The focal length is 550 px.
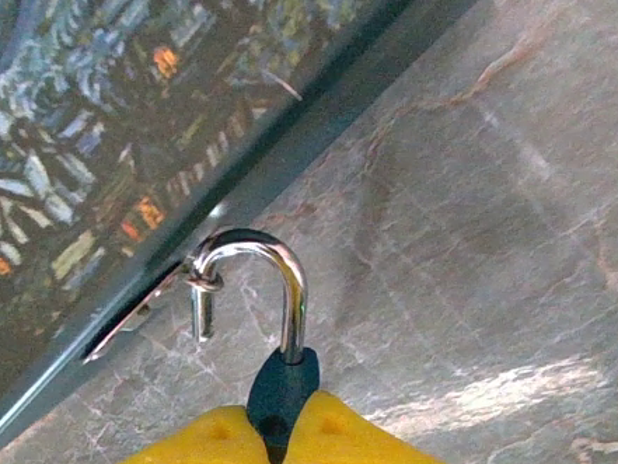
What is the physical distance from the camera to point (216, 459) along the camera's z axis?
7.1cm

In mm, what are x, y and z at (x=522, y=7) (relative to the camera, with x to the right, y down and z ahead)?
(45, -47, 116)

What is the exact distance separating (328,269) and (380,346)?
0.077ft

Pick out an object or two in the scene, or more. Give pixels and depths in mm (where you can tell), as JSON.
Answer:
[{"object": "Starry Night tin", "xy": [41, 90]}, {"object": "padlock", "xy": [285, 387], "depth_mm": 93}]

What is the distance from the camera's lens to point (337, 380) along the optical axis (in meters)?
0.145

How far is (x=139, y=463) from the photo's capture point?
7.0 cm

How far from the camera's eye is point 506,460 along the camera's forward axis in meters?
0.139

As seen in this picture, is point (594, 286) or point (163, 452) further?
point (594, 286)

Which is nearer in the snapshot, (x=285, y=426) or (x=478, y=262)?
(x=285, y=426)

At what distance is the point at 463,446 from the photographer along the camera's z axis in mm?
141

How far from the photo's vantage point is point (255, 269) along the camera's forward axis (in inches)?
5.66

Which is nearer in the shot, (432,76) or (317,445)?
(317,445)

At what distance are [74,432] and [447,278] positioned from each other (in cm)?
12.6

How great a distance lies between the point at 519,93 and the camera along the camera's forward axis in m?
0.120

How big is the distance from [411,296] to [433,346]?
14 mm

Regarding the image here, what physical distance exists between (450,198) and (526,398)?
5.2 centimetres

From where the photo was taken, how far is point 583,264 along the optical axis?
0.124 meters

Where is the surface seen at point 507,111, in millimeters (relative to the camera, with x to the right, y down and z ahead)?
(43, -26, 121)
